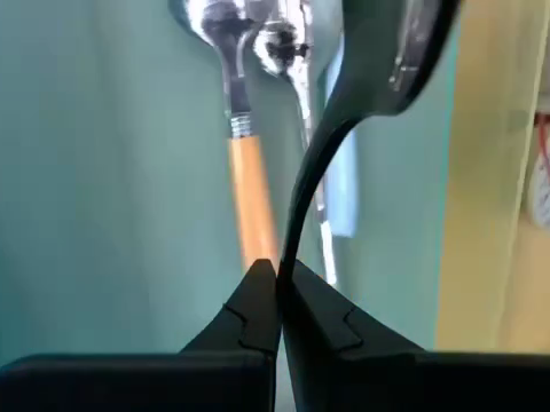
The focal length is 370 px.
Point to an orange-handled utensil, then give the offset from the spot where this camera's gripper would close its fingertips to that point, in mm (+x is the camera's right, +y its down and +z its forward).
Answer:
(250, 188), offset (-12, -28, 50)

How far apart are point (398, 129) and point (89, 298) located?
0.173m

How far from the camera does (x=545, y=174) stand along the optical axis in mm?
143

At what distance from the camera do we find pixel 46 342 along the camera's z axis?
7.28 inches

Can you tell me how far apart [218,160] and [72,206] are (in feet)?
0.233

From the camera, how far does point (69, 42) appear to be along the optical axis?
141 mm

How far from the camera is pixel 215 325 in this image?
0.215 feet

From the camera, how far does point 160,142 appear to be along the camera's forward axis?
0.163m

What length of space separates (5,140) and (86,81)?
4.3 centimetres

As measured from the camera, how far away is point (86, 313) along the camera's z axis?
0.186 metres

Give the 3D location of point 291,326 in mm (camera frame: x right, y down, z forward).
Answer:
(4, 28, 85)

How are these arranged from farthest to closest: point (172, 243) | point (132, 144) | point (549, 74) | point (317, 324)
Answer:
1. point (172, 243)
2. point (132, 144)
3. point (549, 74)
4. point (317, 324)

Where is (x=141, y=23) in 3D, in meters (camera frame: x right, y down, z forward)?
(-0.054, -0.073, 0.144)

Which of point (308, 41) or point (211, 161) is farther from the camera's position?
point (211, 161)

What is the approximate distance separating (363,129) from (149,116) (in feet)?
0.316

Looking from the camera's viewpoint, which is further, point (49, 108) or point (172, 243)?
point (172, 243)

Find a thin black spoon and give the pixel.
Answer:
[395,46]

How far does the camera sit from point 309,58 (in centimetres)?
15.3

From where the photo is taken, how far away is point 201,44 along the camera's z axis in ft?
0.498
